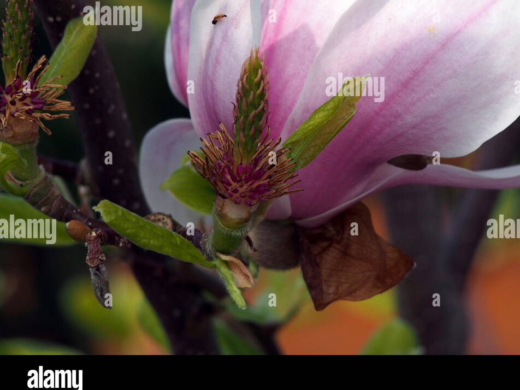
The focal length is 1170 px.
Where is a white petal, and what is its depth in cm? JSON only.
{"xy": [486, 177], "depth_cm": 28.4}
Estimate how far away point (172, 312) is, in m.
0.347
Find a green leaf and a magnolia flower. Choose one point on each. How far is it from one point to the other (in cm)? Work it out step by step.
Green leaf: pixel (149, 234), depth ≈ 25.4 cm
Magnolia flower: pixel (371, 25), depth ≈ 25.9 cm
Offset across the image ≈ 6.6 cm
Depth offset = 25.9 − 25.4 = 0.5 cm
Straight-line distance = √(offset across the image² + depth offset²) = √(6.6² + 0.5²) = 6.6 cm
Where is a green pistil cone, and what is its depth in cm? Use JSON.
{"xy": [250, 107], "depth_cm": 23.8}
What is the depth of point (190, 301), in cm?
34.7
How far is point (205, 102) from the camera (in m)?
0.273
